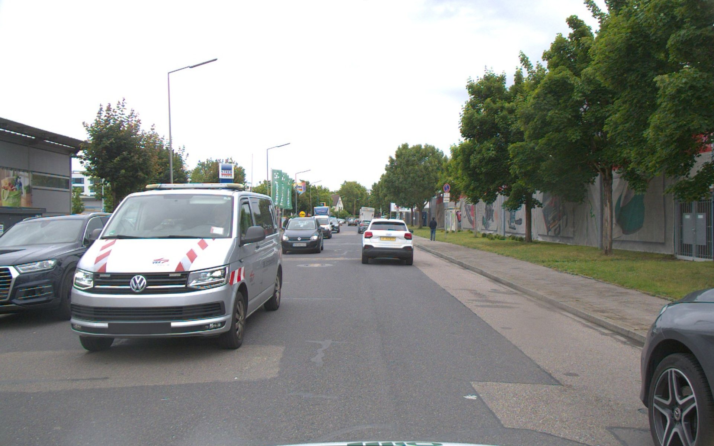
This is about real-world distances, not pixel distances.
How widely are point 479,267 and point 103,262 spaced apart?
556 inches

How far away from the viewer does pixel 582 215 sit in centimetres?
2996

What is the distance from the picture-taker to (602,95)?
66.6ft

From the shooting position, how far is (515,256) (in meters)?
23.0

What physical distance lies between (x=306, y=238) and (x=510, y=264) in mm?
9913

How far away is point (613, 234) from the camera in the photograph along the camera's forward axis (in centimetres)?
2205

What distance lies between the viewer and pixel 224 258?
287 inches

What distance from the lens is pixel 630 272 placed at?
15557 millimetres

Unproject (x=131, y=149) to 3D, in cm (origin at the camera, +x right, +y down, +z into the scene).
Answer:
(-1044, -298, 2705)

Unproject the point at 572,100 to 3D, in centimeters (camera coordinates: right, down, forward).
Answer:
(728, -394, 2082)

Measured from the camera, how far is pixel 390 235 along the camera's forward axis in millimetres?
19742

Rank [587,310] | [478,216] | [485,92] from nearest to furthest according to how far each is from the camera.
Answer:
[587,310], [485,92], [478,216]

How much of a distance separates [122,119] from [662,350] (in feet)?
85.7

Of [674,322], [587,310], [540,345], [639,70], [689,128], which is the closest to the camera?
[674,322]

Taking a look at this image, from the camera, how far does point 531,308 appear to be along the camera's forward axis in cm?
1115

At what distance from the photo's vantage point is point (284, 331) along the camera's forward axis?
27.4ft

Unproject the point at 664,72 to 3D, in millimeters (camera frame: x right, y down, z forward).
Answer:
(6965, -3232, 13877)

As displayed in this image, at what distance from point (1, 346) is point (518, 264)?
15730mm

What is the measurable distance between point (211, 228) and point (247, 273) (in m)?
3.11

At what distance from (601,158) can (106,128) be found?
20.5 meters

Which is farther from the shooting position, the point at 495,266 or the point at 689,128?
the point at 495,266

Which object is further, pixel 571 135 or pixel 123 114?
pixel 123 114

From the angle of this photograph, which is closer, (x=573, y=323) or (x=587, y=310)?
(x=573, y=323)
